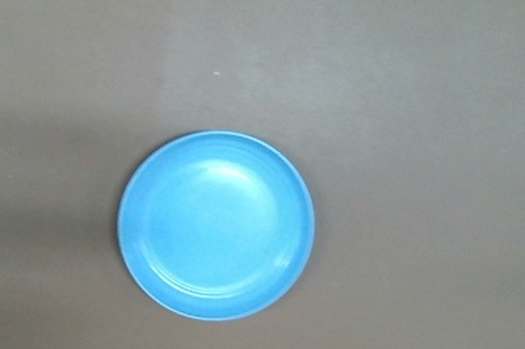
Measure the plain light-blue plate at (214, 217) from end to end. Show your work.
Real size ≈ 20.1 cm
Endpoints: (118, 225), (314, 225)
Apparent size = 314 - 118 = 196 px
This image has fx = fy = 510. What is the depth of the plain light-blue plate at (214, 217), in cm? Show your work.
Distance from the camera = focal length × real size / apparent size = 510 × 20.1 / 196 = 52.3 cm
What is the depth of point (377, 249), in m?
0.56
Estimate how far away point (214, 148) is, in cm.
51.2
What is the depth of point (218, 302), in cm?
54.6
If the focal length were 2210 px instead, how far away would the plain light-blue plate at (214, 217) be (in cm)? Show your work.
Distance from the camera = focal length × real size / apparent size = 2210 × 20.1 / 196 = 226.6 cm
